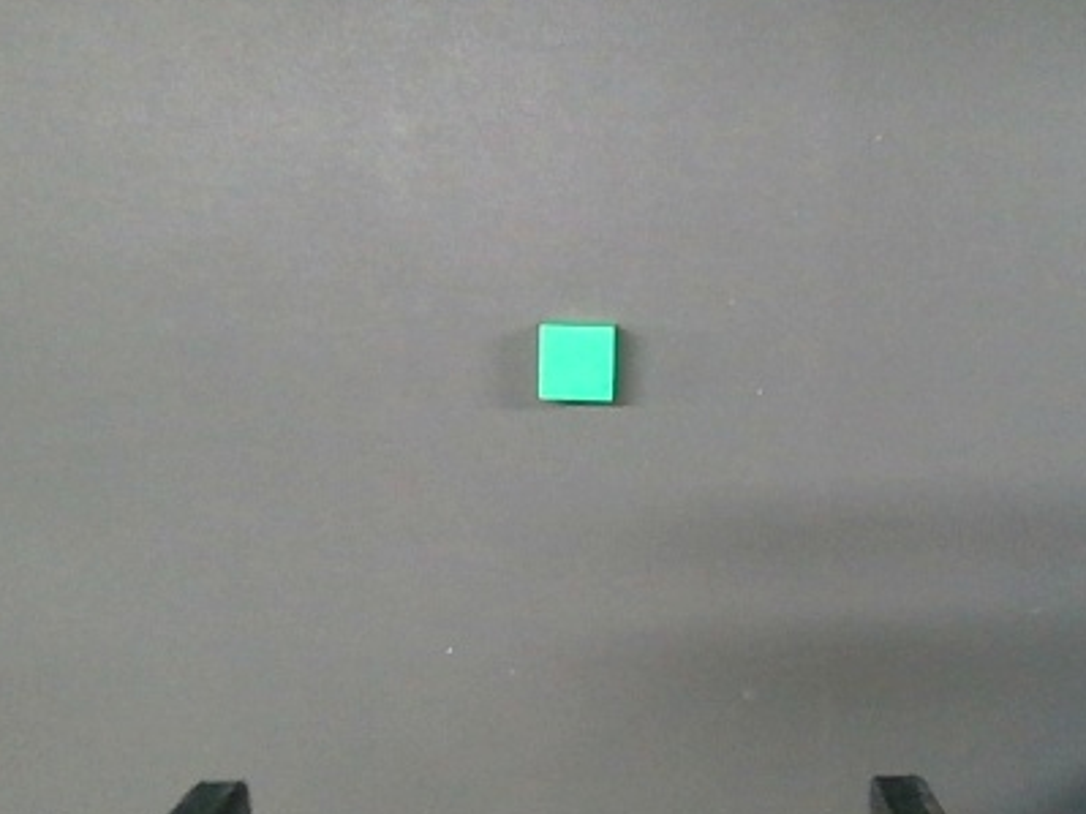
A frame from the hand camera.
Question: In this picture, how far from the camera is the green cube @ column 578, row 355 (inches)? No need to be exact. Number only.
Answer: 20

